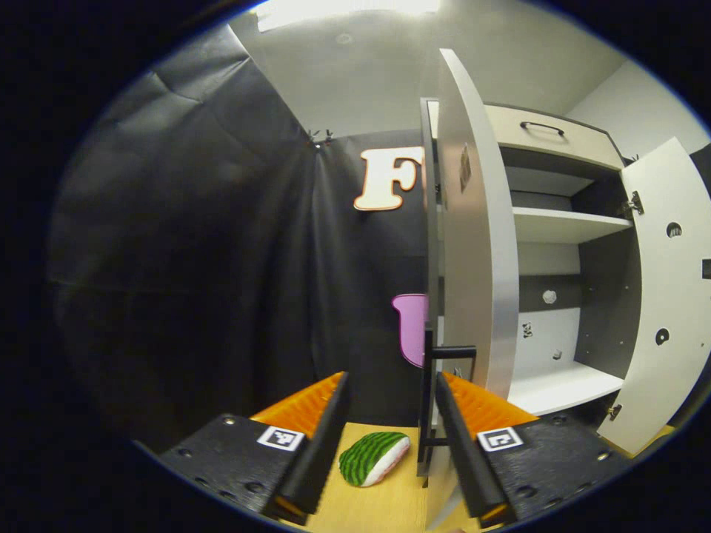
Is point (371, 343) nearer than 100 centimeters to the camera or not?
Yes
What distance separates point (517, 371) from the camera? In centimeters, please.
50
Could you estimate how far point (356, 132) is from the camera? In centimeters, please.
96
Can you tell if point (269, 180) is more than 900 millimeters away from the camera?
No
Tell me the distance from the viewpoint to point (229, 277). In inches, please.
18
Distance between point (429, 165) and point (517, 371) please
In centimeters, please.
66
